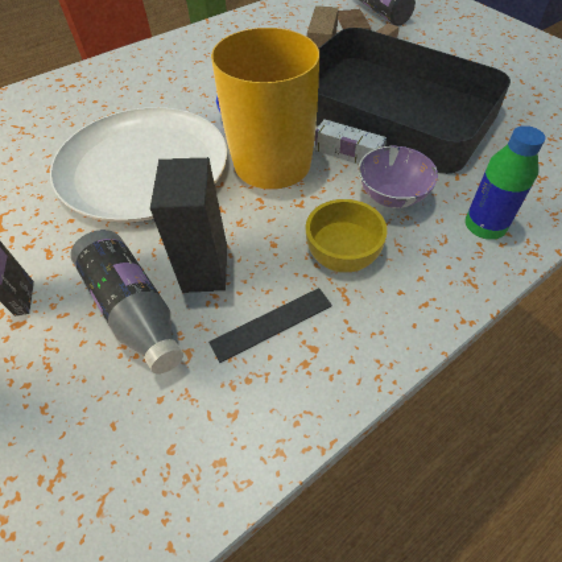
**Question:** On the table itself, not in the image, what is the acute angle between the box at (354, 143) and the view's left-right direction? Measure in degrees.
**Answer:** 27°

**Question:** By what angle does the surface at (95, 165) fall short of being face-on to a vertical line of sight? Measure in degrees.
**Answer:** 0°

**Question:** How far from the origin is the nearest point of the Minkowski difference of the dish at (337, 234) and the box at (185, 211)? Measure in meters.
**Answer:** 0.09 m

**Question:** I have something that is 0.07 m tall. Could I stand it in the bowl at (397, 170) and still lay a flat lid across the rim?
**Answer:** no

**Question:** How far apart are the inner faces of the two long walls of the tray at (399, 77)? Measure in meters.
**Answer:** 0.19 m

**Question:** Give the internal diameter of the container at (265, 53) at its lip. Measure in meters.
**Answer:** 0.11 m

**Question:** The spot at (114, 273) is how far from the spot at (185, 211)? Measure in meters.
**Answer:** 0.10 m

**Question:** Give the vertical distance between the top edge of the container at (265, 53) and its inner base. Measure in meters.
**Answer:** 0.13 m

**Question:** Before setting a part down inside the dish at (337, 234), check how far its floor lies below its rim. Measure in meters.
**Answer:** 0.03 m

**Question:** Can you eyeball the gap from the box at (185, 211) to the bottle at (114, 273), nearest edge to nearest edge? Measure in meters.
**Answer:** 0.02 m

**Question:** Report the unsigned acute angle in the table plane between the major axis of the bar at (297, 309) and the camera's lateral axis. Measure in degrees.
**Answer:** 29°

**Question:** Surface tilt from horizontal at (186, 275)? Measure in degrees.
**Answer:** 90°

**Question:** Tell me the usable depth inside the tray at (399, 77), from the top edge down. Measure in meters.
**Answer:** 0.05 m

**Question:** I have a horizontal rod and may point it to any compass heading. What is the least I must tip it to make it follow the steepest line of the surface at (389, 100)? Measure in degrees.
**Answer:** 0°

